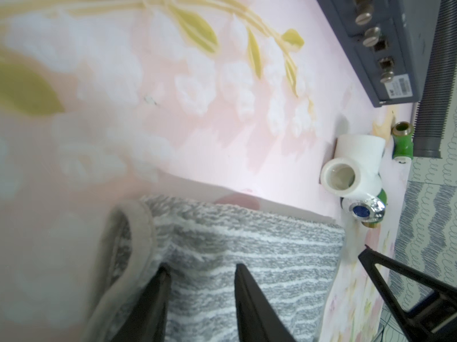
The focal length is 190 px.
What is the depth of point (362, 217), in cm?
21.9
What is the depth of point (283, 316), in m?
0.16
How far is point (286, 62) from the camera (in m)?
0.14
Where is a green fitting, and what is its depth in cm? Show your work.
Position in the image: (403, 130)
Endpoints: (402, 121), (402, 163)
Apparent size = 163 - 121 = 42 px
Physical size: about 7.9 cm
Depth = focal length * physical size / apparent size = 190 * 7.9 / 42 = 35.7 cm
